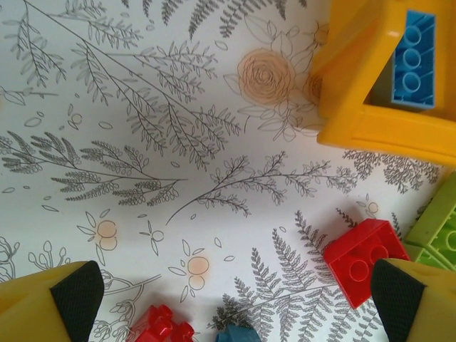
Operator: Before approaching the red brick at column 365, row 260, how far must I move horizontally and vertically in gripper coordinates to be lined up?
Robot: Right: 0.079 m, then down: 0.049 m.
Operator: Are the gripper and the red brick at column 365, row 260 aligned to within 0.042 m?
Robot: No.
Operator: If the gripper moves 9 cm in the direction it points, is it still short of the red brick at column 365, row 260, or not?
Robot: No.
